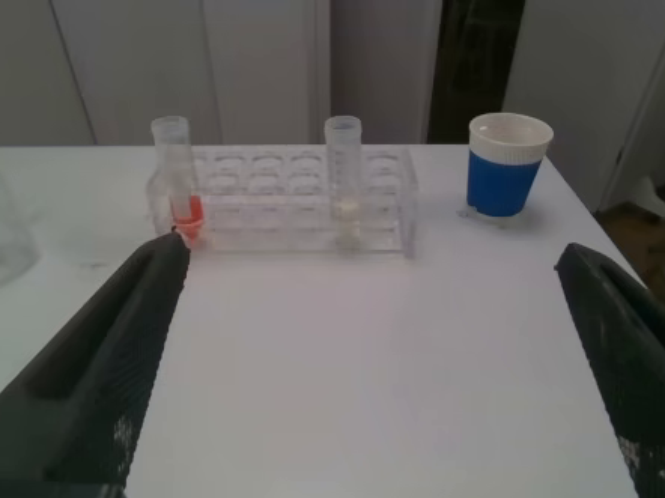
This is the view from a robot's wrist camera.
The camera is 27.8 cm above the work surface.
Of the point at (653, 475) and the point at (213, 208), the point at (653, 475) is higher.
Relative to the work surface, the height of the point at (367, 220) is 3.5 cm.
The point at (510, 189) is 4.0 cm above the work surface.
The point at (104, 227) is 0.0 cm above the work surface.
